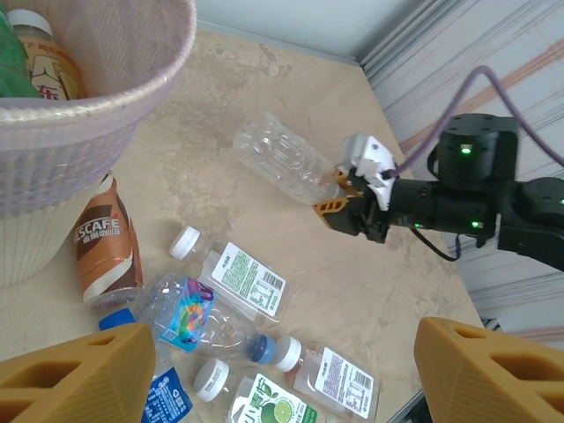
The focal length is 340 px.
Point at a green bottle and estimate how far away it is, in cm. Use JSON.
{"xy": [14, 75], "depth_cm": 17.2}
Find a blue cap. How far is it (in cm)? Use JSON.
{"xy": [120, 317], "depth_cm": 32.2}
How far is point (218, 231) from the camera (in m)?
0.464
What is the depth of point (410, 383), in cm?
55.9
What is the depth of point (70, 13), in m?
0.254
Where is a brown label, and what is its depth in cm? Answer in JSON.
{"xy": [54, 72], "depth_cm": 23.2}
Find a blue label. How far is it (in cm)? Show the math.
Position in the image: (182, 334)
Edges: (176, 347), (204, 285)
Size in pixels = √((204 − 176)² + (347 − 285)²) = 68 px
Real size ≈ 6.6 cm
Distance = focal length × real size / size in pixels = 340 × 6.6 / 68 = 33.0 cm
